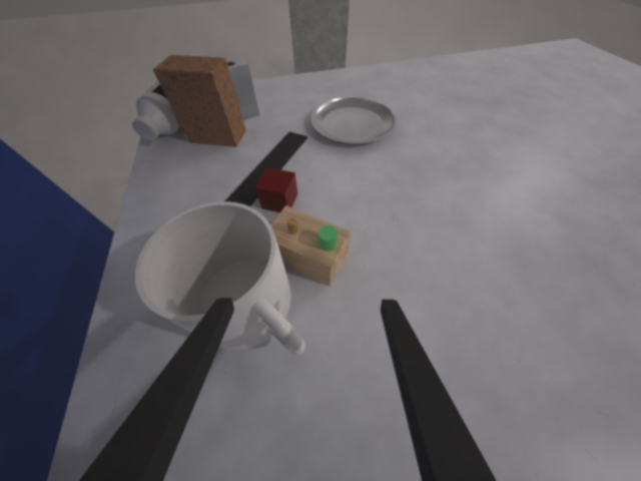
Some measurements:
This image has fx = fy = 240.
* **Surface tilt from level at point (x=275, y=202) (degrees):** 90
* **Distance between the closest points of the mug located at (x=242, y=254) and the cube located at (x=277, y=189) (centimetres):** 6.5
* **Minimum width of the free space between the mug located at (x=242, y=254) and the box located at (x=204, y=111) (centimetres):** 19.4
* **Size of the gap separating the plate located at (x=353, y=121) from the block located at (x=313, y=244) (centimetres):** 15.6
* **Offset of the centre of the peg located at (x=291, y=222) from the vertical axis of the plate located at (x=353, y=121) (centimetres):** 24.8
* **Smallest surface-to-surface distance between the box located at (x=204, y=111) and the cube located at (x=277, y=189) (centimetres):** 10.7
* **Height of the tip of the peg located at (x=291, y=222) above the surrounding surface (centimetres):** 1.3
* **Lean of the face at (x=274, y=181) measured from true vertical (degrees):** 90
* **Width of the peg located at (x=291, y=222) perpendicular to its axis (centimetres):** 0.9
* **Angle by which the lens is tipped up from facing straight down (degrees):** 34
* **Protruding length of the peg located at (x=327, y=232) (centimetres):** 1.7
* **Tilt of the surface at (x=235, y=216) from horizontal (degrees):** 90
